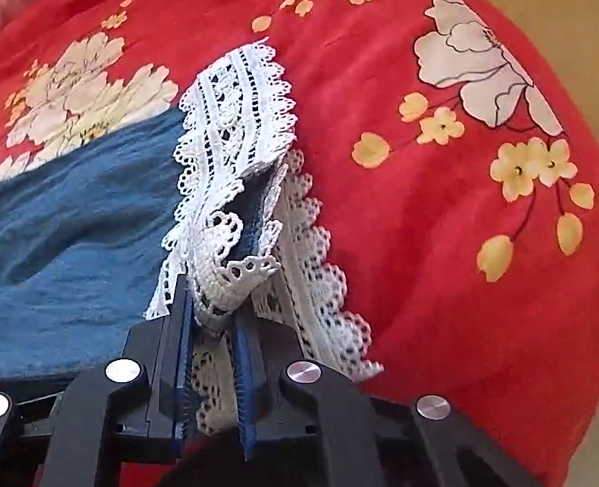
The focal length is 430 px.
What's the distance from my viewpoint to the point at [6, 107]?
0.44 metres
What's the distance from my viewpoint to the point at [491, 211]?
0.17 metres
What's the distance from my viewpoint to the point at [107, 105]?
0.33 metres
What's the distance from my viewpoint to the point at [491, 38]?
0.20 metres
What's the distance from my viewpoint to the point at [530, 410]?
0.13 metres
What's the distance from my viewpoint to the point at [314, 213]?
0.18 metres
